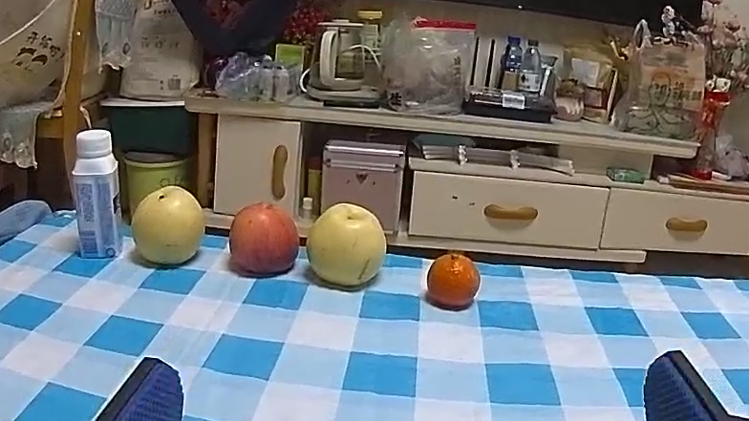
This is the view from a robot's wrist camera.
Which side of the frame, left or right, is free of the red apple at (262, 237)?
Right
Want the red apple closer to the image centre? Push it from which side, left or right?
Left
